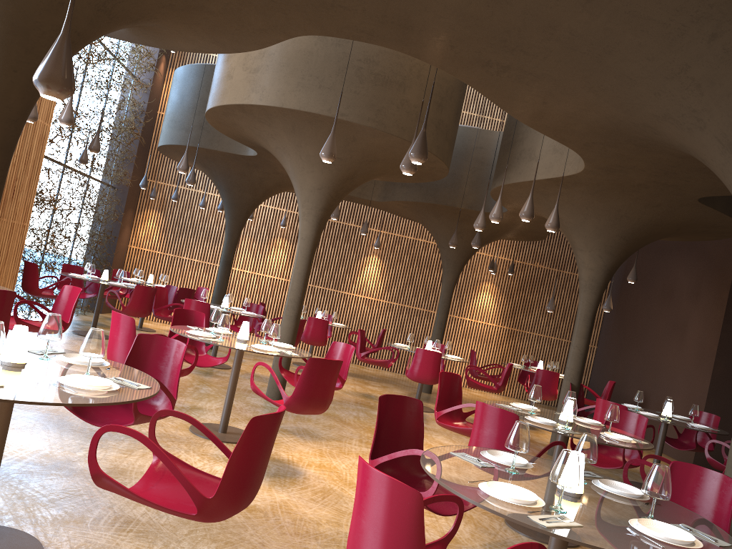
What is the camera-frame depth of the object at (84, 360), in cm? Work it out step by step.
Edges: (55, 356), (110, 364)
Actual size parallel to the image plane ≈ 36.8 cm
Size in the image = √((110 − 55)² + (364 − 356)²) = 56 px
Focal length ≈ 630 px
Distance from the camera = focal length × actual size / size in the image = 630 × 36.8 / 56 = 414.0 cm
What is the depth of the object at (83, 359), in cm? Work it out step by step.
Edges: (63, 357), (109, 363)
Actual size parallel to the image plane ≈ 31.0 cm
Size in the image = √((109 − 63)² + (363 − 357)²) = 46 px
Distance from the camera = focal length × actual size / size in the image = 630 × 31.0 / 46 = 424.6 cm
